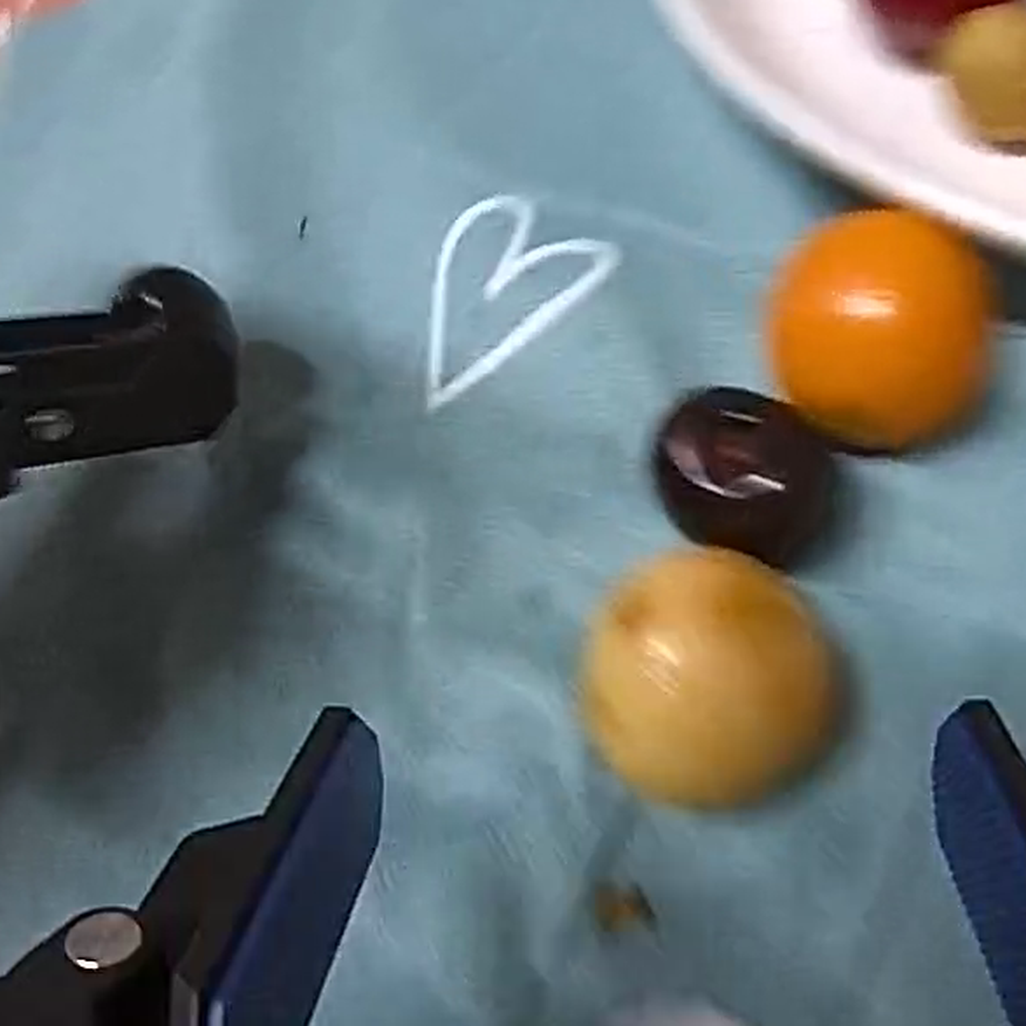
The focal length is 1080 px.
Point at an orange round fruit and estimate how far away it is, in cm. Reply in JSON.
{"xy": [887, 309], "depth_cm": 16.2}
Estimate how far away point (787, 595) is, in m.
0.148
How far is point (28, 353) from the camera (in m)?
0.148
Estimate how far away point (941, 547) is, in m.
0.170
